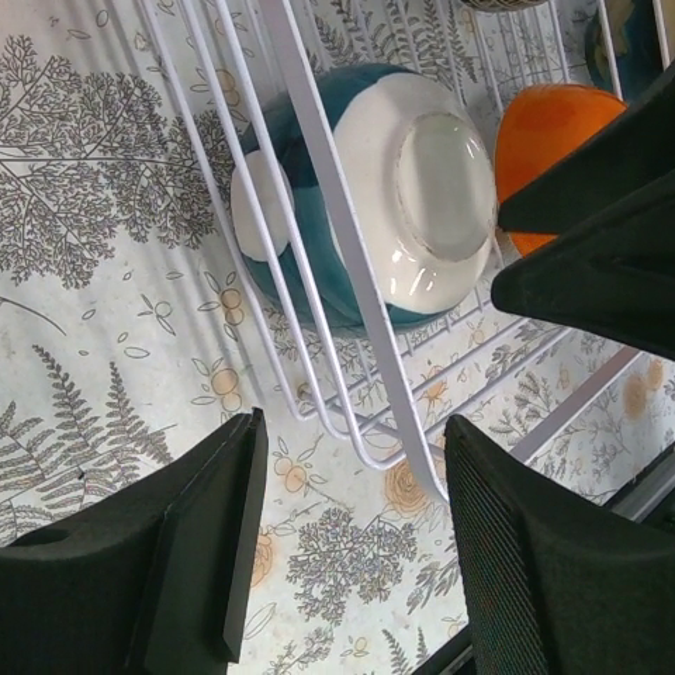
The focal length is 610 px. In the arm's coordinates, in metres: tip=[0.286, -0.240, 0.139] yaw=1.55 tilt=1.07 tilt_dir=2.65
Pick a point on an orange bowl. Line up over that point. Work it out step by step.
Orange bowl: pixel (557, 113)
Spot straight below the gripper: (154, 396)
Offset right in the picture ≈ 0.197 m
Offset up in the picture ≈ 0.151 m
Picture right, in the arm's axes = (cos(yaw), sin(yaw)) = (cos(1.55), sin(1.55)) = (0.021, 1.000)
Picture up, in the arm's axes = (-sin(yaw), cos(yaw)) = (-1.000, 0.021)
Move = offset right × picture right + offset up × picture up = 0.197 × (0.021, 1.000) + 0.151 × (-1.000, 0.021) = (-0.147, 0.200) m
Goal = tip + move = (0.286, -0.240) + (-0.147, 0.200) = (0.139, -0.040) m
Length of the move = √((-0.147)² + 0.200²) = 0.248 m
Lined up to begin with (within 0.02 m)? 0.248 ≥ 0.02, so no
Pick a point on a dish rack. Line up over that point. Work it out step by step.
Dish rack: pixel (529, 69)
Spot straight below the gripper: (154, 396)
Offset right in the picture ≈ 0.251 m
Offset up in the picture ≈ 0.212 m
Picture right, in the arm's axes = (cos(yaw), sin(yaw)) = (cos(1.55), sin(1.55)) = (0.021, 1.000)
Picture up, in the arm's axes = (-sin(yaw), cos(yaw)) = (-1.000, 0.021)
Move = offset right × picture right + offset up × picture up = 0.251 × (0.021, 1.000) + 0.212 × (-1.000, 0.021) = (-0.207, 0.255) m
Goal = tip + move = (0.286, -0.240) + (-0.207, 0.255) = (0.079, 0.015) m
Length of the move = √((-0.207)² + 0.255²) = 0.328 m
Lined up to begin with (within 0.02 m)? 0.328 ≥ 0.02, so no
